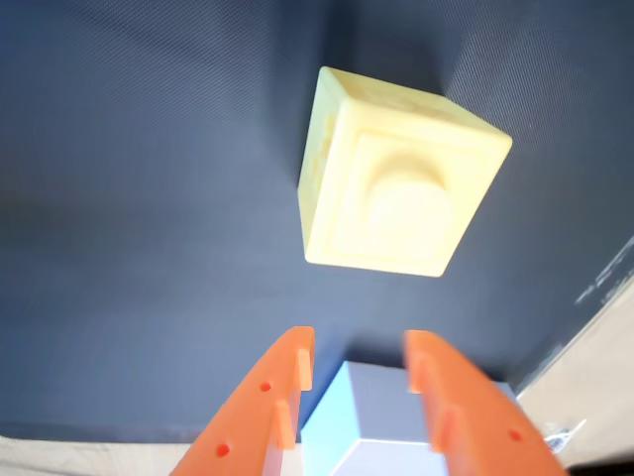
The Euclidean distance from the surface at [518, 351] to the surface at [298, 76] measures 26.9 centimeters.
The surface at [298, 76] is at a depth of 14.7 centimeters.
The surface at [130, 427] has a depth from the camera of 28.7 centimeters.
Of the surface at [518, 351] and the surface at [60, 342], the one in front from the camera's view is the surface at [60, 342].
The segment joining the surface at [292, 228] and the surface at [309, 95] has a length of 6.9 centimeters.
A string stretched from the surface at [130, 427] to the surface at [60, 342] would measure 11.6 centimeters.
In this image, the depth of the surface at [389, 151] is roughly 11.4 centimeters.
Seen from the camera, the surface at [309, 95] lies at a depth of 15.2 centimeters.
